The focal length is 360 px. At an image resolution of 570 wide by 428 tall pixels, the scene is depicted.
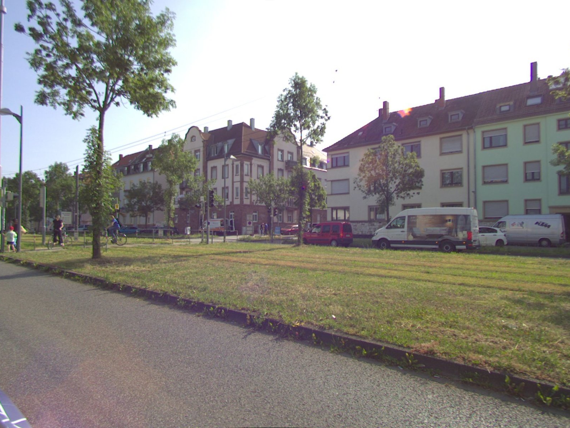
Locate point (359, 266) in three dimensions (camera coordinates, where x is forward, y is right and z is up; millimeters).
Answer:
(11044, 2284, -1567)

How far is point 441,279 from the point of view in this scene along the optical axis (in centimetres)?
828

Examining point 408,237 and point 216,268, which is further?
point 408,237

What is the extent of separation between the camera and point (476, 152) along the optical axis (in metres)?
33.3

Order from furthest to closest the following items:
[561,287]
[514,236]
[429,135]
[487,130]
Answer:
[429,135] → [487,130] → [514,236] → [561,287]

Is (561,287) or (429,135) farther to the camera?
(429,135)

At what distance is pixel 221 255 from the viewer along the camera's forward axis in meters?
15.0

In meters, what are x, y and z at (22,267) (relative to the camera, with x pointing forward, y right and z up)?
(11.66, -8.83, -1.75)

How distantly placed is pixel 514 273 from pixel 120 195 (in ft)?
261

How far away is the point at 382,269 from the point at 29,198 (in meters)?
58.1

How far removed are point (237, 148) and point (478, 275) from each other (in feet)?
158

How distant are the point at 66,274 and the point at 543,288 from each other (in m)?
11.2

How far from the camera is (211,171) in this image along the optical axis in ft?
189

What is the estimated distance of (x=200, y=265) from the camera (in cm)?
1121

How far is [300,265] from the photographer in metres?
11.2

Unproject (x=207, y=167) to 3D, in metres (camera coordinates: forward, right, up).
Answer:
(58.04, -12.87, 7.51)

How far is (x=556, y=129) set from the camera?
2958 cm

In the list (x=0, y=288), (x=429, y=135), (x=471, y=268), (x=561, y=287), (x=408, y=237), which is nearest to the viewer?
(x=561, y=287)

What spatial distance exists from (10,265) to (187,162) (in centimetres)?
1636

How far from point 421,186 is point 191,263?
23198 mm

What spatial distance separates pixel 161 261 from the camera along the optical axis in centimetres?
1244

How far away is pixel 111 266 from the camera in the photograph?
417 inches
